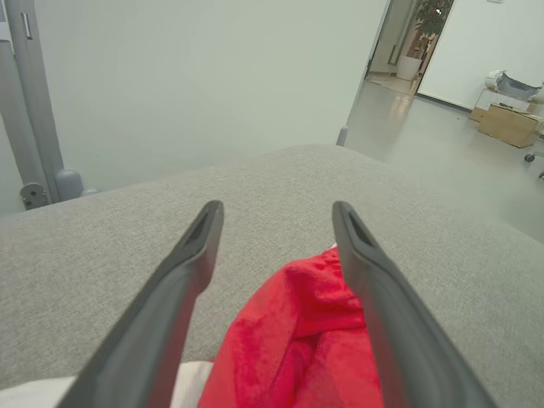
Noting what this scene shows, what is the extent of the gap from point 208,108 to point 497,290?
0.624 metres

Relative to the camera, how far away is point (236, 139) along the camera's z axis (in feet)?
2.531

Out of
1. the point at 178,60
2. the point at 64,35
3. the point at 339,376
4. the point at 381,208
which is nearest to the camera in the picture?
the point at 339,376

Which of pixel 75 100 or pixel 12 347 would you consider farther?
pixel 75 100

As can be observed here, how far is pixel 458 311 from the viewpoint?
0.231m

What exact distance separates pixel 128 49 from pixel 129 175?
256 mm

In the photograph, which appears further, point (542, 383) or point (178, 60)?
point (178, 60)

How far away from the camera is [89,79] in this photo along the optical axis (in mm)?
461

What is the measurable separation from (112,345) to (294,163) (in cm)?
39.2

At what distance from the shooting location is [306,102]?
902 mm

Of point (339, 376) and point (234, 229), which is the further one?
point (234, 229)

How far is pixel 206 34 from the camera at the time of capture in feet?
1.851

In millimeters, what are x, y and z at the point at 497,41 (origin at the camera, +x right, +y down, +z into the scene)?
(2592, -1870, 3036)

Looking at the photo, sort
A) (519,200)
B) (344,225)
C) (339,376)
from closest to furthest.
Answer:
(344,225) → (339,376) → (519,200)

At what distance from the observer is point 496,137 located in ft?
10.503

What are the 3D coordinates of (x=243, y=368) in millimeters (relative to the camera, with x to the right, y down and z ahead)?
(-12, 70, 119)

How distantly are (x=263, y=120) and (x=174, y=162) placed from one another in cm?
29.1

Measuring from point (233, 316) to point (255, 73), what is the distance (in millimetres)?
664

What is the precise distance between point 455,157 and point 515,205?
0.704 meters

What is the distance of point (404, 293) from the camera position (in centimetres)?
6.8

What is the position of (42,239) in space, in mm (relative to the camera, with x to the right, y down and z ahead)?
(-184, 29, 217)

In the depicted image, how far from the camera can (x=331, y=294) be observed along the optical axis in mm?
147

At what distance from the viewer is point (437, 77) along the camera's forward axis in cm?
349.8
